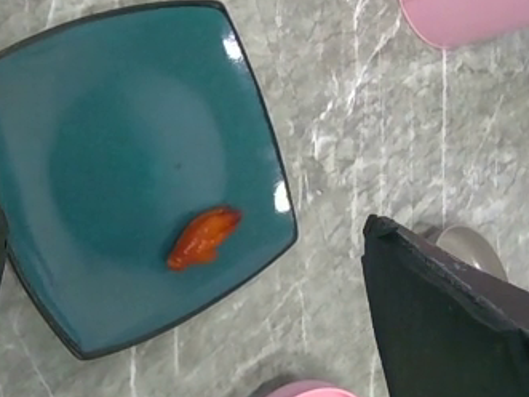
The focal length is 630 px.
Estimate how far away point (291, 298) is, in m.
0.444
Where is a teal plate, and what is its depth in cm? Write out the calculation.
Position in the image: (122, 124)
Edge pixels: (77, 21), (188, 316)
Apparent span = √((188 − 77)² + (316 − 21)²) = 315 px
Physical span ≈ 18.5 cm
Depth = focal length × physical span / apparent span = 630 × 18.5 / 315 = 37.0 cm
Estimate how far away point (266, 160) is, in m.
0.418
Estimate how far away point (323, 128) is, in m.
0.469
